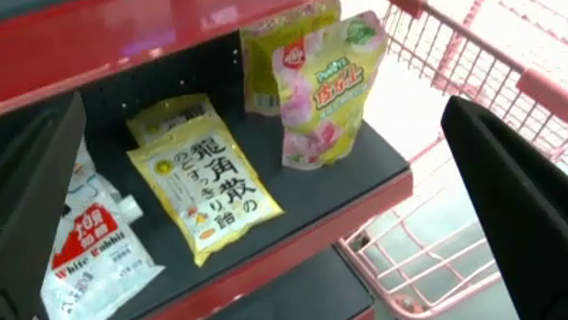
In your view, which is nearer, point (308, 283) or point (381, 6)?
point (381, 6)

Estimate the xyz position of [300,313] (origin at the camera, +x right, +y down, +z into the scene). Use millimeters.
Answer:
(29, 301, 943)

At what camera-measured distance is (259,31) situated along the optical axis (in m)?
0.616

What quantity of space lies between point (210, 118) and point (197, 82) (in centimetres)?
7.6

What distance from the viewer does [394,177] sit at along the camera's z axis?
682mm

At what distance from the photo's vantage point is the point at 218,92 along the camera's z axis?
735 mm

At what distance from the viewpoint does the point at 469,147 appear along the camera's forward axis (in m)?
0.118

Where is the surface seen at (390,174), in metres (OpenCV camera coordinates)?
(0.147, 0.020, 0.682)

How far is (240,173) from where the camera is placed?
0.624 m

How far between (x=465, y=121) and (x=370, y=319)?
3.063 feet

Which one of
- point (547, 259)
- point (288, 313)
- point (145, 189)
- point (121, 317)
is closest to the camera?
point (547, 259)

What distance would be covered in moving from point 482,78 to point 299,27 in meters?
0.243

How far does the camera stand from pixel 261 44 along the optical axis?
2.038ft

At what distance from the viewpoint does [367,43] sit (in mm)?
598

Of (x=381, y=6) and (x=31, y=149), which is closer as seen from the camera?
(x=31, y=149)

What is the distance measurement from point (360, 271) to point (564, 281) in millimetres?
953

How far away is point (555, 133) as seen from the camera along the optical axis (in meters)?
0.567

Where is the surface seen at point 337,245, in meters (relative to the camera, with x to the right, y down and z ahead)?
(0.112, 0.184, 1.036)

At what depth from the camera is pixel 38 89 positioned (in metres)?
0.216

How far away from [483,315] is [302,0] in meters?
1.038

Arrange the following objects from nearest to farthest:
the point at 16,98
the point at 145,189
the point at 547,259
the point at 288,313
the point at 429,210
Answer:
the point at 547,259 < the point at 16,98 < the point at 145,189 < the point at 288,313 < the point at 429,210

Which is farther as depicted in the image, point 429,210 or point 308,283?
point 429,210

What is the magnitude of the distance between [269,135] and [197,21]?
45.2 cm
